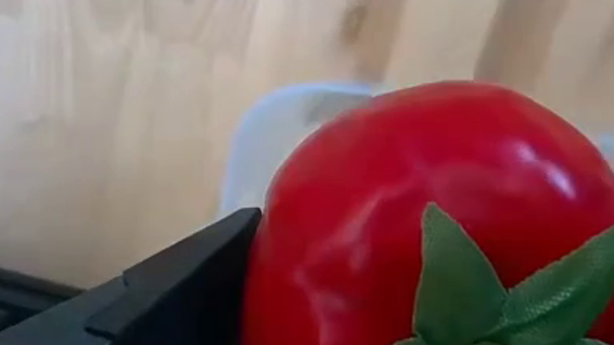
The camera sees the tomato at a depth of 6.6 centimetres.
